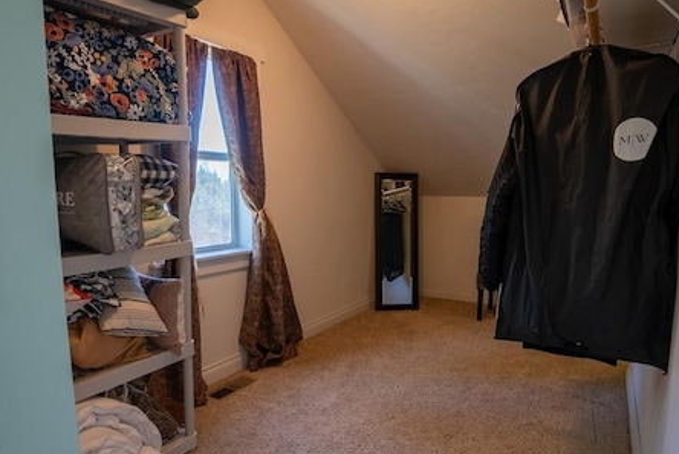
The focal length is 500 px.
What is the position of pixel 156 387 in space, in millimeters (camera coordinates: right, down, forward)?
(-888, 781, 2349)

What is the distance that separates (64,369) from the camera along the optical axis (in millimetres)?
875

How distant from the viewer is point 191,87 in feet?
8.72

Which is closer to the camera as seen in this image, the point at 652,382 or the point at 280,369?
the point at 652,382

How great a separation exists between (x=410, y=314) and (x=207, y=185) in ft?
7.28

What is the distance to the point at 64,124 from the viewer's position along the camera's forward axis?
5.23 feet

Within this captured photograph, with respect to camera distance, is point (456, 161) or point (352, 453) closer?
point (352, 453)

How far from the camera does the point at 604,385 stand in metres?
2.78

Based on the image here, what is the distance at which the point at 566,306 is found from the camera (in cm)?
159

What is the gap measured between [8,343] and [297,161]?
2.85 meters

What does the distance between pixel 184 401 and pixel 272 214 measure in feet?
4.69

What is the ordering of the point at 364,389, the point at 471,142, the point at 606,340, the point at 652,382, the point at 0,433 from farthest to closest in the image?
1. the point at 471,142
2. the point at 364,389
3. the point at 652,382
4. the point at 606,340
5. the point at 0,433

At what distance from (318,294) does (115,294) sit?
7.03 ft

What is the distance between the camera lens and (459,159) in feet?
13.7

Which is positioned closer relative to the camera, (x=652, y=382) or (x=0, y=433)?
(x=0, y=433)

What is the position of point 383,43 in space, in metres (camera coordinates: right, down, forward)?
(0.27, -1.15, 3.24)

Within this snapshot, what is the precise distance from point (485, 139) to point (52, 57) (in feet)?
9.86

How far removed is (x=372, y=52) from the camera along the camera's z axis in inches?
132

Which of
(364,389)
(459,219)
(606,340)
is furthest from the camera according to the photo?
(459,219)

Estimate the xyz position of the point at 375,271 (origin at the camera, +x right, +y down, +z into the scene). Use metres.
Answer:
(0.33, 0.42, 4.57)

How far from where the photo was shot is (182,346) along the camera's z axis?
6.86 ft

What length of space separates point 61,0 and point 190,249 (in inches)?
39.2

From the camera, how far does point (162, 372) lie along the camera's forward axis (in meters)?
2.38
